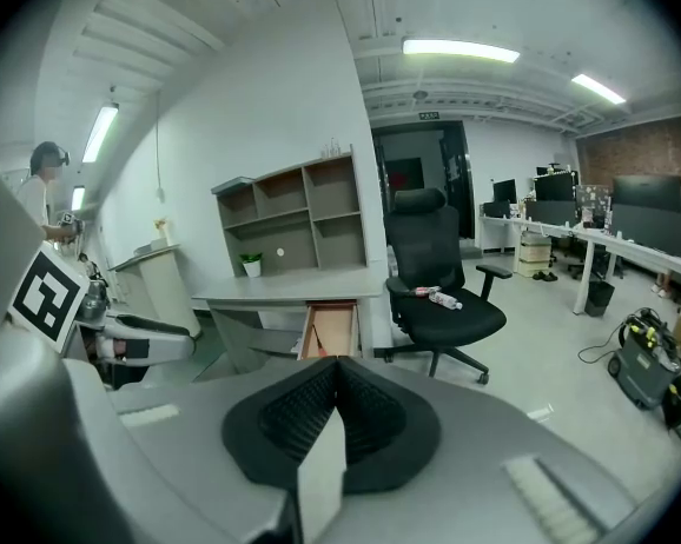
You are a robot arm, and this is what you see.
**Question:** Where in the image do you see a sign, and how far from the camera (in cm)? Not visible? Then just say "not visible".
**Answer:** x=424, y=117, 203.8 cm

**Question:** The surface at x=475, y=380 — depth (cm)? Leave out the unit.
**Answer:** 81.4

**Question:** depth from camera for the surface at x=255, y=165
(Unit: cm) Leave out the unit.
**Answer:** 95.8

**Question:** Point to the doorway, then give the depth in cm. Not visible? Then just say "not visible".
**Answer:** x=420, y=157, 324.6 cm

